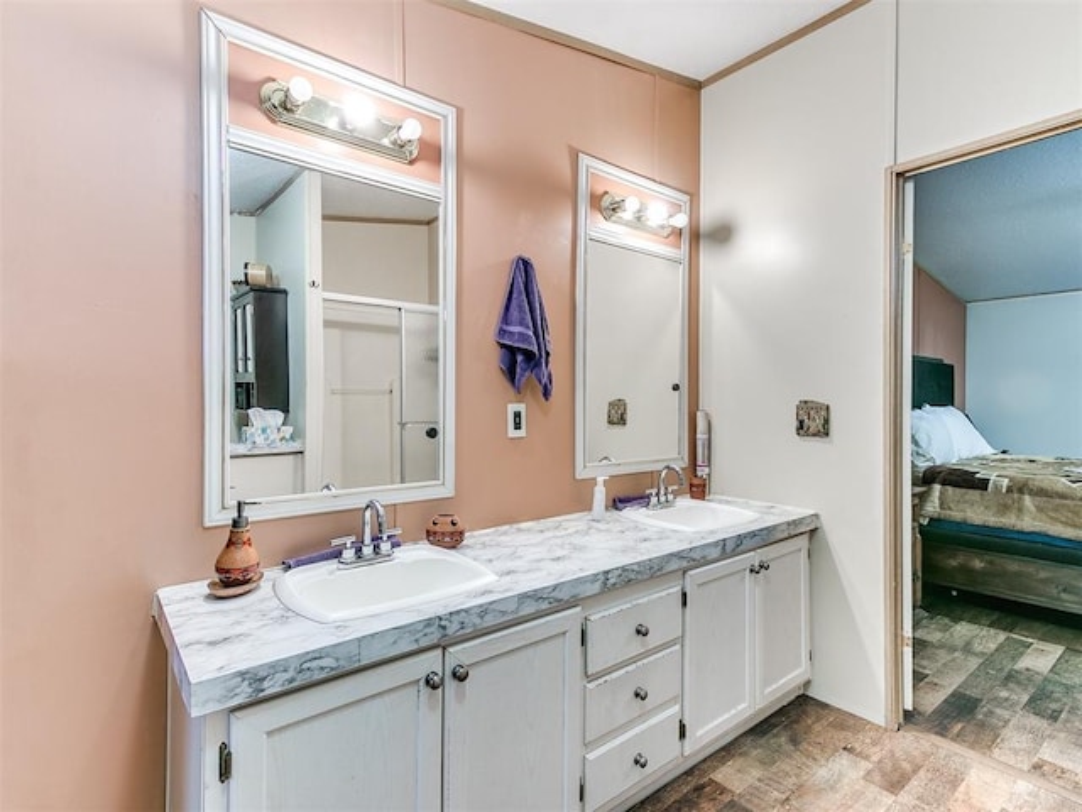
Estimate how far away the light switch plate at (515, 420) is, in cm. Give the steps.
Edges: (516, 402), (516, 438)
Physical span ≈ 13.6 cm
Span in pixels = 438 − 402 = 36 px
Focal length ≈ 560 px
Distance from the camera = focal length × physical span ÷ span in pixels = 560 × 13.6 ÷ 36 = 211.6 cm
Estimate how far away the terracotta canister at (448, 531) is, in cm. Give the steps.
Edges: (425, 532), (465, 532)
Physical span ≈ 12.7 cm
Span in pixels = 465 − 425 = 40 px
Distance from the camera = focal length × physical span ÷ span in pixels = 560 × 12.7 ÷ 40 = 177.8 cm
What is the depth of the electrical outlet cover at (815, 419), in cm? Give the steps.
Edges: (813, 400), (813, 438)
Physical span ≈ 15.9 cm
Span in pixels = 438 − 400 = 38 px
Distance from the camera = focal length × physical span ÷ span in pixels = 560 × 15.9 ÷ 38 = 234.3 cm
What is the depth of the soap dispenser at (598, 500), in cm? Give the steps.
Edges: (599, 476), (598, 519)
Physical span ≈ 16.9 cm
Span in pixels = √((599 − 598)² + (519 − 476)²) = 43 px
Distance from the camera = focal length × physical span ÷ span in pixels = 560 × 16.9 ÷ 43 = 220.1 cm
